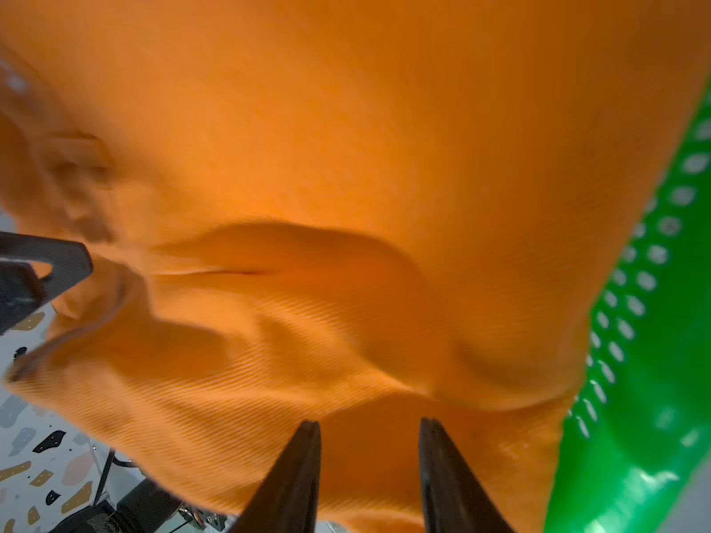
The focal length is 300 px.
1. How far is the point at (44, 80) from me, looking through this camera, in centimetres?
12.2
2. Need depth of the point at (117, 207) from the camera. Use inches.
5.1
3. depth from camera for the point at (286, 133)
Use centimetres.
9.3
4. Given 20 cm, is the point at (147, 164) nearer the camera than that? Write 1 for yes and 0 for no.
1
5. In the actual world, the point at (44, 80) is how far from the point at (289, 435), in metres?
0.163
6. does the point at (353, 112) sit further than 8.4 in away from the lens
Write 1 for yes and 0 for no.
0
